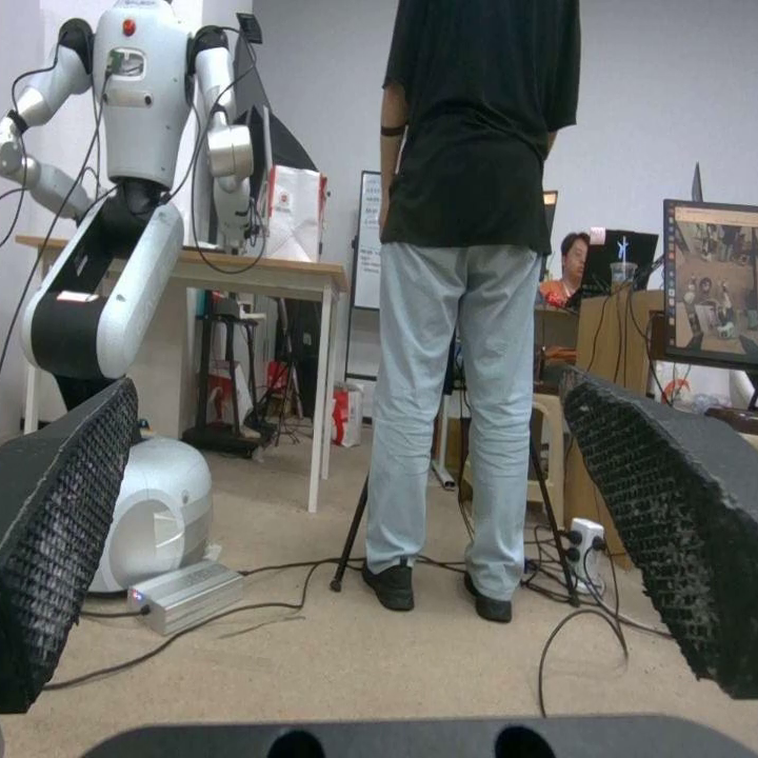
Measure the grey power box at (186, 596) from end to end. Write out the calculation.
True size: about 21.9 cm
Opposite edges: (144, 612), (242, 577)
Apparent size = sqrt((242 - 144)^2 + (612 - 577)^2) = 104 px
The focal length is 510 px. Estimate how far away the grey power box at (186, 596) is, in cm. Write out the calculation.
Distance from the camera = focal length * true size / apparent size = 510 * 21.9 / 104 = 107.4 cm
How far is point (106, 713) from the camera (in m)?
0.776
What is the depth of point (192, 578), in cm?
111.6
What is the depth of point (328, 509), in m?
1.846
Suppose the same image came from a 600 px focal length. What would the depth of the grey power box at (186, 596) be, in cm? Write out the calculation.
Distance from the camera = focal length * true size / apparent size = 600 * 21.9 / 104 = 126.3 cm
